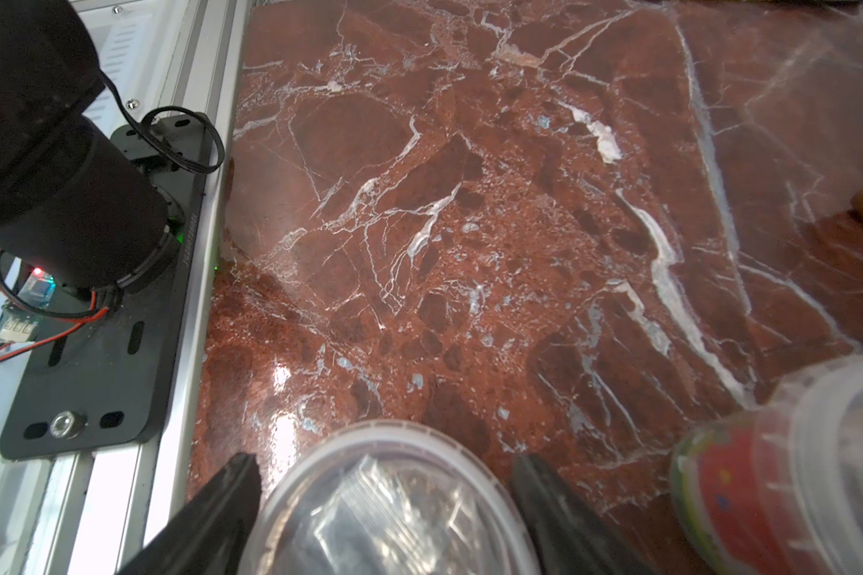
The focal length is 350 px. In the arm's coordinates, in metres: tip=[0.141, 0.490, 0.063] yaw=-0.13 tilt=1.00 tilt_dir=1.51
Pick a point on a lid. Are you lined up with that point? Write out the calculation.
Lid: at (389, 501)
Where the gripper would land if it went straight down: (385, 467)
Error right in the image ≈ 0.002 m
Error up in the image ≈ -0.008 m
Image right, in the arm's axes = (cos(yaw), sin(yaw)) = (cos(-0.13), sin(-0.13)) = (0.992, -0.130)
Image up, in the arm's axes = (-sin(yaw), cos(yaw)) = (0.130, 0.992)
Move = error right × image right + error up × image up = 0.002 × (0.992, -0.130) + (-0.008) × (0.130, 0.992) = (0.001, -0.008) m
Target = tip + move = (0.141, 0.490) + (0.001, -0.008) = (0.142, 0.482) m
Distance to move = √(0.001² + (-0.008)²) = 0.008 m
Lined up (within 0.02 m)? 0.008 < 0.02, so yes
